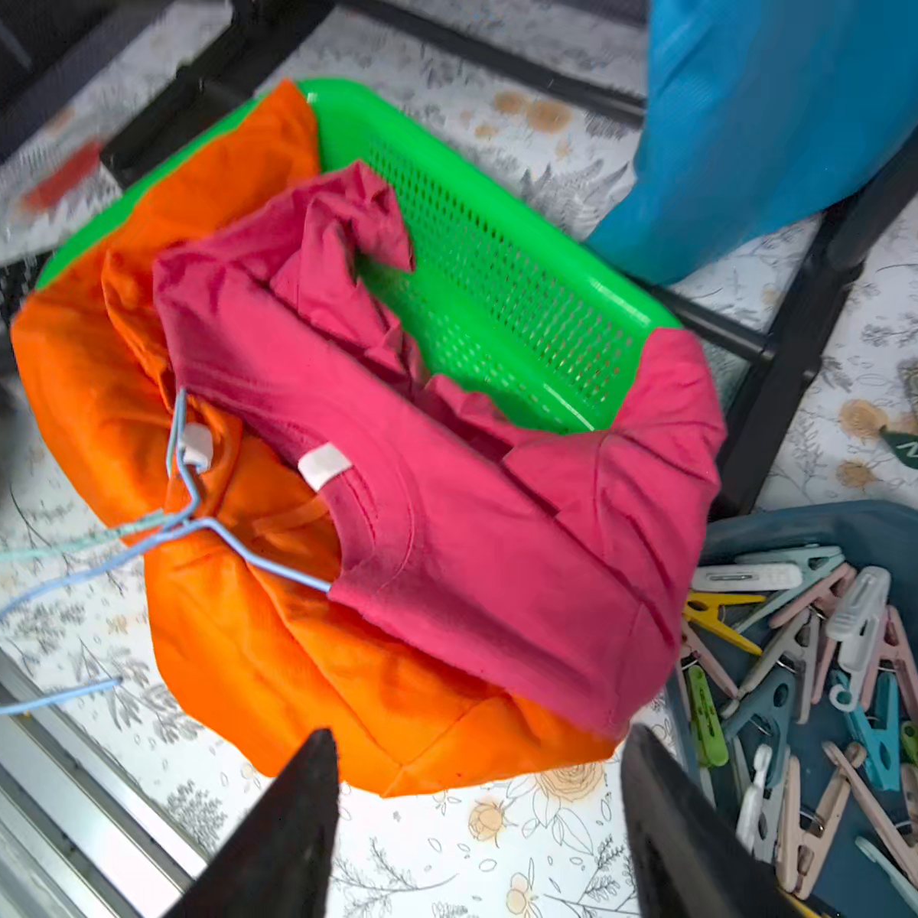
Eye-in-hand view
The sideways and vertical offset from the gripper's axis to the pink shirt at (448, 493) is 1.5 centimetres left and 4.1 centimetres down.
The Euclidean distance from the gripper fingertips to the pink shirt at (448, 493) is 17.0 centimetres.
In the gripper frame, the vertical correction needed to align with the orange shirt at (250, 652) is 7.9 centimetres down.
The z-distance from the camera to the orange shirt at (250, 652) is 22.1 centimetres.
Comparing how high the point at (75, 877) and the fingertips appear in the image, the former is lower.
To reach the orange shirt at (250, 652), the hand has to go left.
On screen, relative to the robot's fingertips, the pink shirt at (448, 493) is higher.
